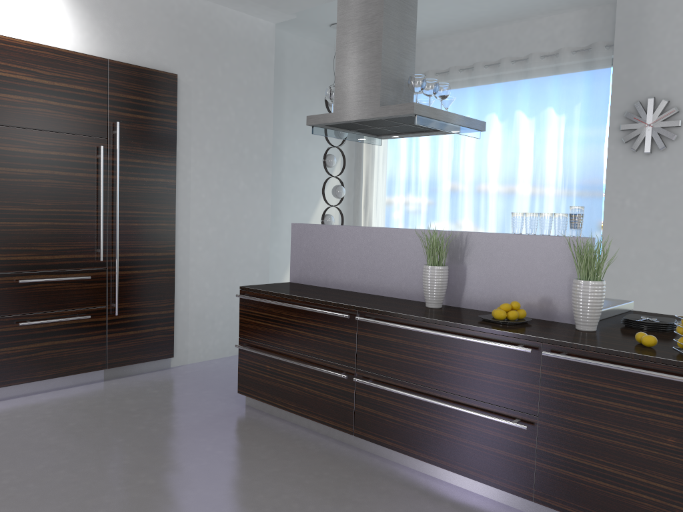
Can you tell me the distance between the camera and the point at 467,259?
3438mm

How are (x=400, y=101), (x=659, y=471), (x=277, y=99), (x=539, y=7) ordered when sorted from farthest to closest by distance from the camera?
(x=277, y=99) > (x=539, y=7) > (x=400, y=101) > (x=659, y=471)

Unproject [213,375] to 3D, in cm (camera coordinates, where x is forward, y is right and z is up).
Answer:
(496, -107, -100)

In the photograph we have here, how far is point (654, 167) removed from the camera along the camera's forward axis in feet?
17.6

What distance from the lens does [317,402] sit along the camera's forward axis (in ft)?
11.9

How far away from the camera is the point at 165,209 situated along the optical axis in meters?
4.93

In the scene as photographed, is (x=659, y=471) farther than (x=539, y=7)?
No

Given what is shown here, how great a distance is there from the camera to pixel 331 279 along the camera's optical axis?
13.7 feet

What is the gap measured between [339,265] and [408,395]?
1.27 metres

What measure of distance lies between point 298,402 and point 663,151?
4.00 meters

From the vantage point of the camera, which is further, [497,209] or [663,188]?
[497,209]

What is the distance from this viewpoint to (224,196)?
5.44 meters

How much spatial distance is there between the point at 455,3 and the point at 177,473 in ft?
16.3

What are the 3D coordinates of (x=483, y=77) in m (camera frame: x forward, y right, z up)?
(6.57, 1.57, 1.98)

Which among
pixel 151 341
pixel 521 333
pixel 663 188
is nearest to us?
pixel 521 333

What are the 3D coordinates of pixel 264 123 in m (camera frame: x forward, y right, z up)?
(5.72, -0.75, 1.29)

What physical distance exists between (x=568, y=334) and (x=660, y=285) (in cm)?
319

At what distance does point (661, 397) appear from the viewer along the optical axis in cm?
233

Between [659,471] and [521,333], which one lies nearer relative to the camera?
[659,471]

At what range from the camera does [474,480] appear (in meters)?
2.91

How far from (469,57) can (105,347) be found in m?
4.96

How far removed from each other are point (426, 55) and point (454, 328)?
5.08m

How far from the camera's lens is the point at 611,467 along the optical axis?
8.09ft
